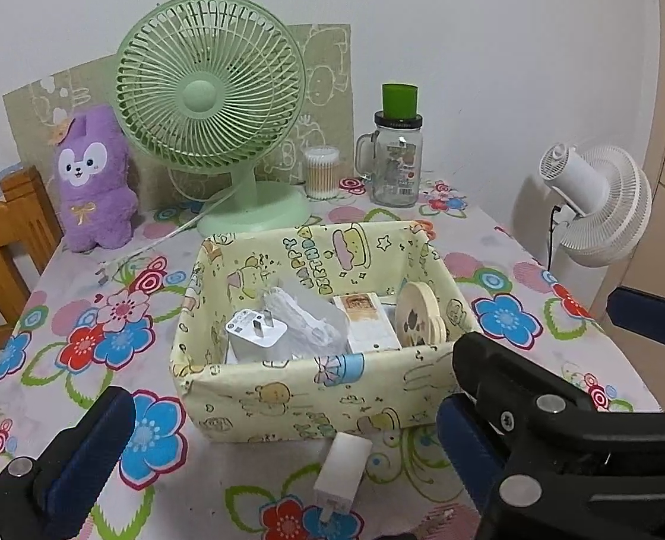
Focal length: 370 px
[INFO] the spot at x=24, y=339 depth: 326 mm
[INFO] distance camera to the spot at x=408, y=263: 338 mm
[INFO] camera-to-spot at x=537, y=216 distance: 887 mm
